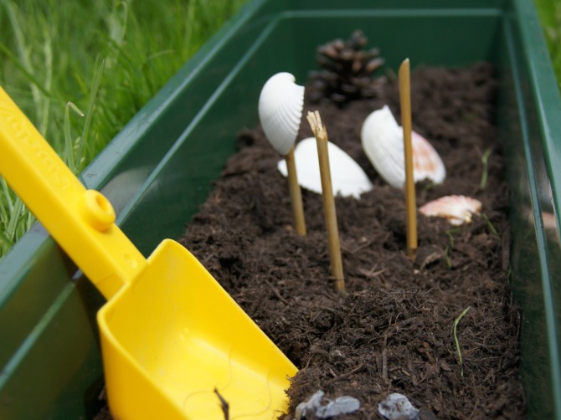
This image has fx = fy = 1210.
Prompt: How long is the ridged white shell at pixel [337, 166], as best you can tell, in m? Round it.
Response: approximately 0.05 m

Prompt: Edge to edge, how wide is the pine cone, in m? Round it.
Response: approximately 0.05 m

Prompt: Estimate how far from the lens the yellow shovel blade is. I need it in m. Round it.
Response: approximately 0.48 m

